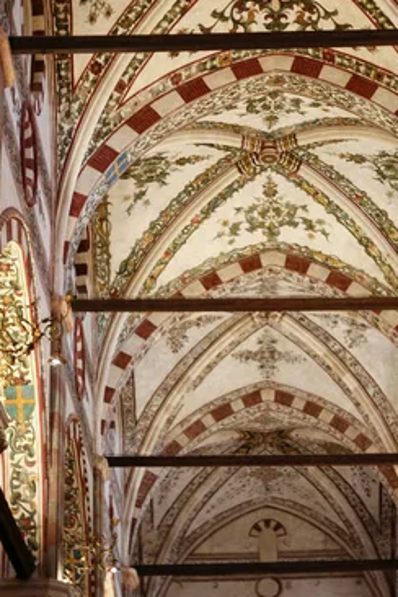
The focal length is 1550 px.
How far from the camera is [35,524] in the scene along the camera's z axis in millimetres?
15919

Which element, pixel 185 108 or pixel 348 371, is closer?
pixel 185 108

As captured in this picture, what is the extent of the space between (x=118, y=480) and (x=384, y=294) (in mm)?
6055

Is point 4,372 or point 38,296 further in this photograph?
point 38,296

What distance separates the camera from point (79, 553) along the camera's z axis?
798 inches

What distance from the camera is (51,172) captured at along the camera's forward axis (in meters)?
17.4

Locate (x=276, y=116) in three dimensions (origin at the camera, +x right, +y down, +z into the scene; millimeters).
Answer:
(1027, -2409, 20499)

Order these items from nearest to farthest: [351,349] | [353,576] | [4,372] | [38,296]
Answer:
[4,372] < [38,296] < [351,349] < [353,576]

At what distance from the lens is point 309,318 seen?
2580 centimetres

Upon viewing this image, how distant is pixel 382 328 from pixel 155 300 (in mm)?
5980

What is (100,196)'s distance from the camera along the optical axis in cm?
1855

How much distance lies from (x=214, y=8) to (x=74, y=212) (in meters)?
2.87

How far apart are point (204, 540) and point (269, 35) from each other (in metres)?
21.2

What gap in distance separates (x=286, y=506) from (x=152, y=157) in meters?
15.3

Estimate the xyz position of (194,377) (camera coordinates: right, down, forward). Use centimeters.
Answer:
(-7, 134, 2610)

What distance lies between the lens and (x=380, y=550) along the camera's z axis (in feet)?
107

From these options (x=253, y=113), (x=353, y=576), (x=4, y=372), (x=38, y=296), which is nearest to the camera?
(x=4, y=372)

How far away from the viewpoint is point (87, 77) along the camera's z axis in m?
17.5

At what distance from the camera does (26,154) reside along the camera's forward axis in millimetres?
15565

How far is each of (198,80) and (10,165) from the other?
4811 millimetres

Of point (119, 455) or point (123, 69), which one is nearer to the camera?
point (123, 69)

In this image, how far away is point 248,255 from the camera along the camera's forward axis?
2369 cm

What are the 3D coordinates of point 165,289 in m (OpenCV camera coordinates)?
(-0.49, -0.13, 22.87)
